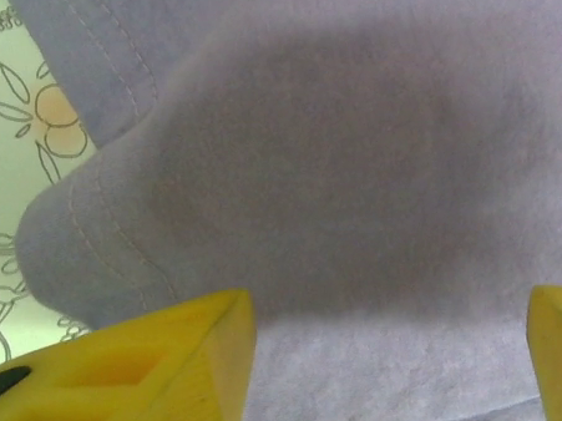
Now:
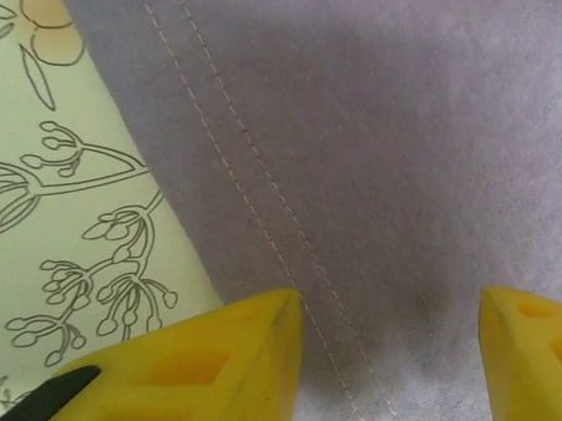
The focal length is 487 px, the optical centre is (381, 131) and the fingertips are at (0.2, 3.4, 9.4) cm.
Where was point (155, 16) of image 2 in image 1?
[134, 95]
